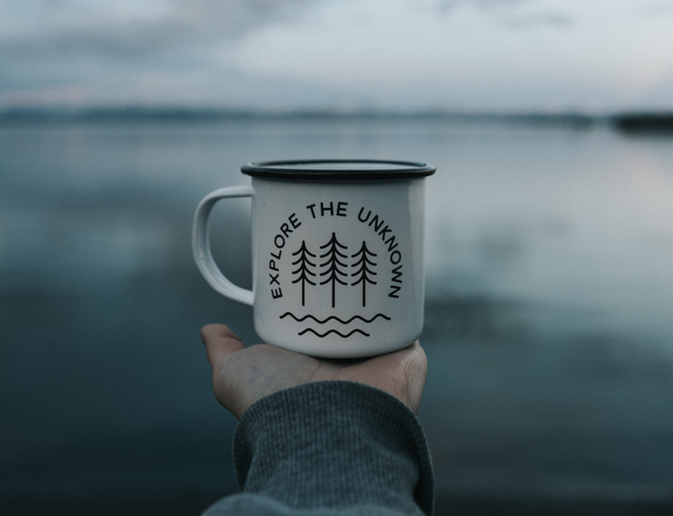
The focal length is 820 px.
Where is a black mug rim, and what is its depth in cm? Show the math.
Position in the image: (339, 169)
Opposite edges: (241, 169), (435, 170)
Size in pixels = √((435 − 241)² + (170 − 169)²) = 194 px
Physical size ≈ 8.3 cm
Depth = focal length × physical size ÷ size in pixels = 820 × 8.3 ÷ 194 = 35.1 cm
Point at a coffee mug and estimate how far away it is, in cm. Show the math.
Position in the image: (330, 254)
Opposite edges: (196, 210), (422, 286)
Size in pixels = √((422 − 196)² + (286 − 210)²) = 238 px
Physical size ≈ 10.2 cm
Depth = focal length × physical size ÷ size in pixels = 820 × 10.2 ÷ 238 = 35.1 cm
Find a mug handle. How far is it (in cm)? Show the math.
Position in the image: (205, 245)
Opposite edges: (212, 192), (221, 294)
Size in pixels = √((221 − 212)² + (294 − 192)²) = 102 px
Physical size ≈ 5.0 cm
Depth = focal length × physical size ÷ size in pixels = 820 × 5.0 ÷ 102 = 40.2 cm
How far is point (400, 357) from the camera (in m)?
0.37
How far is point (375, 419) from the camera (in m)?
0.30
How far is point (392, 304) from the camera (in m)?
0.36
